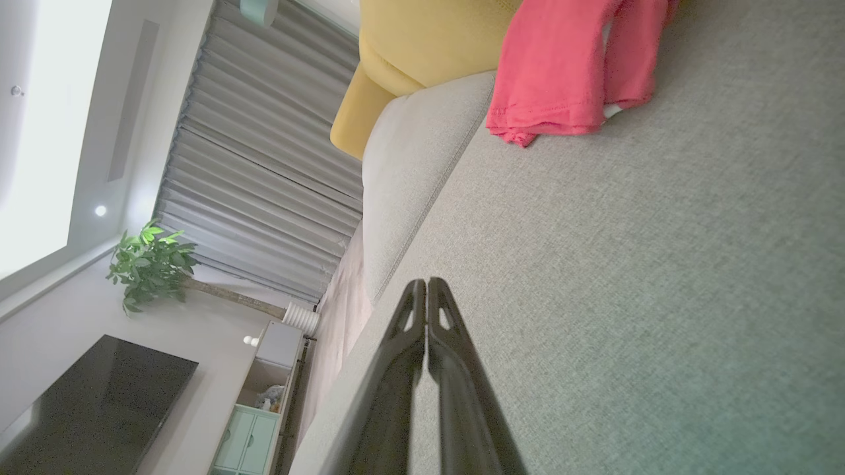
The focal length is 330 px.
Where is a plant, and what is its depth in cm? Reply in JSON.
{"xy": [152, 264], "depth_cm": 276.6}
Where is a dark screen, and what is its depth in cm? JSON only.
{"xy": [93, 403], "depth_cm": 195.7}
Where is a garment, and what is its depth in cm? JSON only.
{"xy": [568, 66], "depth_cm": 19.1}
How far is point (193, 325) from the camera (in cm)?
294.9
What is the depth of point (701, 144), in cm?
14.2
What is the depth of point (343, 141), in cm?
268.2
